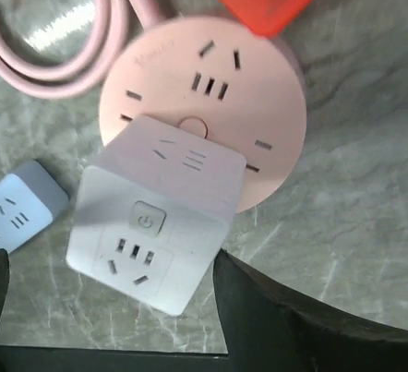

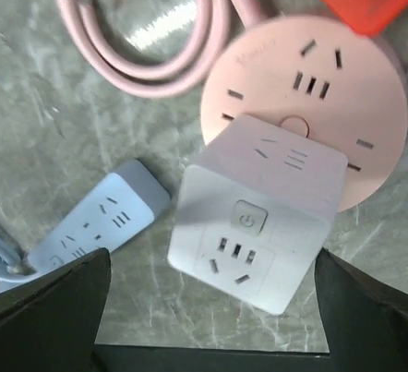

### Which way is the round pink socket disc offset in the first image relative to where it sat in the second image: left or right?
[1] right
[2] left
[2] left

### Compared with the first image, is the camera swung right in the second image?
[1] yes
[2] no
[2] no

